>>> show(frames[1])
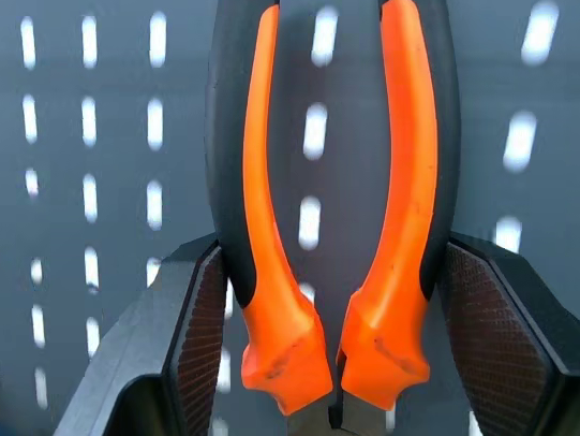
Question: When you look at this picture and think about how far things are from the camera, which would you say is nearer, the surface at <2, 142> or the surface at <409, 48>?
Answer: surface at <409, 48>

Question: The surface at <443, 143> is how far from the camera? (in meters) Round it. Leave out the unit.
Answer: 0.08

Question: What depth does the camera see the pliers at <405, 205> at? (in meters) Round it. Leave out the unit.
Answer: 0.08

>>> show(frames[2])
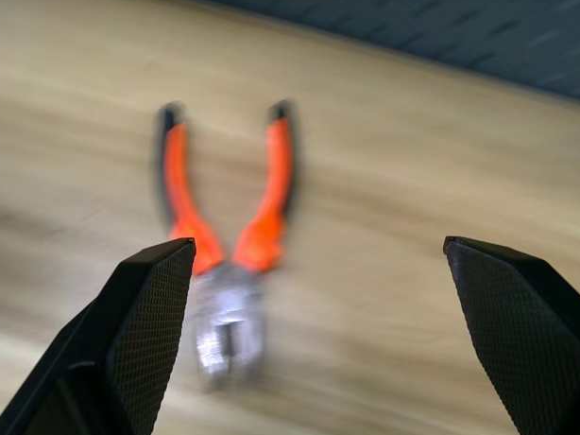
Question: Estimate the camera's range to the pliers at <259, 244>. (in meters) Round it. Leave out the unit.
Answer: 0.18

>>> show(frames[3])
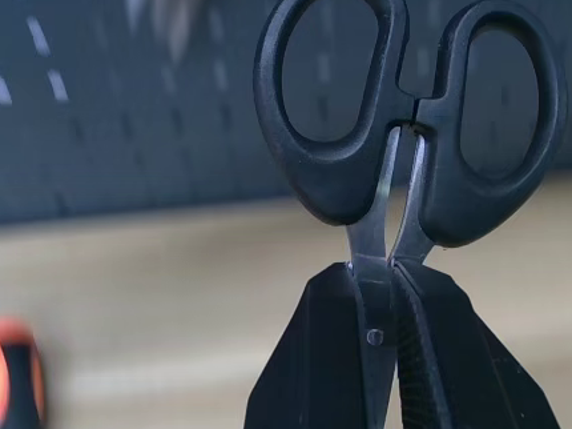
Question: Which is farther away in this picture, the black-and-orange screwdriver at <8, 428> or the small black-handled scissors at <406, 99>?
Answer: black-and-orange screwdriver

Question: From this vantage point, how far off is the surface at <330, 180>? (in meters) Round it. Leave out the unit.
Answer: 0.10

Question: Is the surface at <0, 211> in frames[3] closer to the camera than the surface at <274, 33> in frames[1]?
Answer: no

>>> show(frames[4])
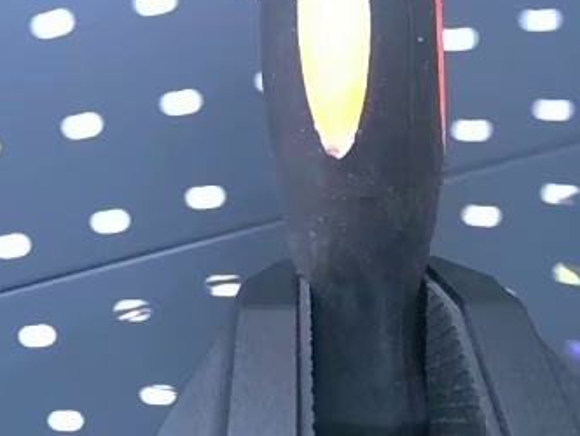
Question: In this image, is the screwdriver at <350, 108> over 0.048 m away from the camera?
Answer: yes

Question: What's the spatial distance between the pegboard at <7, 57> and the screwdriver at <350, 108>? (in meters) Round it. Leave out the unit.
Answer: 0.10

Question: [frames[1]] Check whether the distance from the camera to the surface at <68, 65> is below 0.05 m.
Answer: no

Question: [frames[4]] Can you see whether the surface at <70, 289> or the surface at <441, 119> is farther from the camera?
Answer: surface at <70, 289>

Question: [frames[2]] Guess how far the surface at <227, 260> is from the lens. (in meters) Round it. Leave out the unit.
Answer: 0.19

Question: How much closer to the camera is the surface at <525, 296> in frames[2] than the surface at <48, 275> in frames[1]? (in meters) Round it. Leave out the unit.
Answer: 0.07

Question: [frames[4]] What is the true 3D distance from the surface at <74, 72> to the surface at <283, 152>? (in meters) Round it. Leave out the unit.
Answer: 0.08

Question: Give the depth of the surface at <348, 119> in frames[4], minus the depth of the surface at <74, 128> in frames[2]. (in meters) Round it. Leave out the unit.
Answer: -0.13

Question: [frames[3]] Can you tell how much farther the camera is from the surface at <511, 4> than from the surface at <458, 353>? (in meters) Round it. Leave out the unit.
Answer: 0.03

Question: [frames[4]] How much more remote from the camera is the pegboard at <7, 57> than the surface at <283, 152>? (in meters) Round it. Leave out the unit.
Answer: 0.06

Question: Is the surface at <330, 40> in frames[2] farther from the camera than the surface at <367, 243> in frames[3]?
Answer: yes

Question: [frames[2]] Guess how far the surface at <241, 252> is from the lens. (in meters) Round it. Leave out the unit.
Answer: 0.19

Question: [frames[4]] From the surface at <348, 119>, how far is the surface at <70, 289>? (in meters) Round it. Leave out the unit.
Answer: 0.10

